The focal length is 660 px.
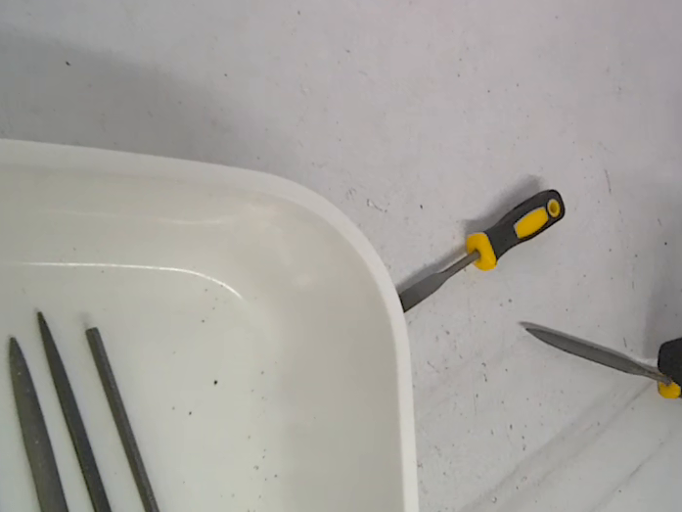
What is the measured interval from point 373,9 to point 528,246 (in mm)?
128

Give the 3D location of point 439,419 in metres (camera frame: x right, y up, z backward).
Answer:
(0.043, -0.063, -0.276)

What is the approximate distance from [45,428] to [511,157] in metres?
0.223

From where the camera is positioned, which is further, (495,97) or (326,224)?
(495,97)

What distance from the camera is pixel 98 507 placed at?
7.88 inches

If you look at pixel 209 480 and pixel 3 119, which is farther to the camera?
pixel 209 480

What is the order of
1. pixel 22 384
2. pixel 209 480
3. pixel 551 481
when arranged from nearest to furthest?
pixel 22 384, pixel 209 480, pixel 551 481

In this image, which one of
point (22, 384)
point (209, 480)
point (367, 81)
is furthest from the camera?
point (367, 81)

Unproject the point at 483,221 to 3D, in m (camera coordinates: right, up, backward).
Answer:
(0.067, 0.015, -0.300)

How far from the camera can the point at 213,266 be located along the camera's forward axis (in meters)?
0.224

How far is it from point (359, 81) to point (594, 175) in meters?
0.153

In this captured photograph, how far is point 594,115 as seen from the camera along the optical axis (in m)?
0.351

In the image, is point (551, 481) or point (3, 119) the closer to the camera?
point (3, 119)

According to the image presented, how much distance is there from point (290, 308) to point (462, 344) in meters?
0.090

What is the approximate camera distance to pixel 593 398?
330 millimetres

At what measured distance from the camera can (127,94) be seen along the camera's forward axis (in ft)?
0.717

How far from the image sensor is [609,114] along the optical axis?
1.174 feet

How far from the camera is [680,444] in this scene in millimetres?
368

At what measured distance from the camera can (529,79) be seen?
0.325 meters

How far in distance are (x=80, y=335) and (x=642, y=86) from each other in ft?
1.090

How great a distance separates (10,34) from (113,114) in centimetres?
3.5

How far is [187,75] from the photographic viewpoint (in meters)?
0.230

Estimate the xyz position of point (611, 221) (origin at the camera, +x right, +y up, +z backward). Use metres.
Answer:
(0.149, 0.018, -0.351)
